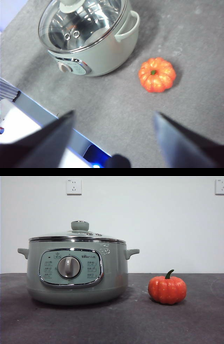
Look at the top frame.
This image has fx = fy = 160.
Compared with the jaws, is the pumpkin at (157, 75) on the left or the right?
right
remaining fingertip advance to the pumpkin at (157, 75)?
about 21.2 centimeters
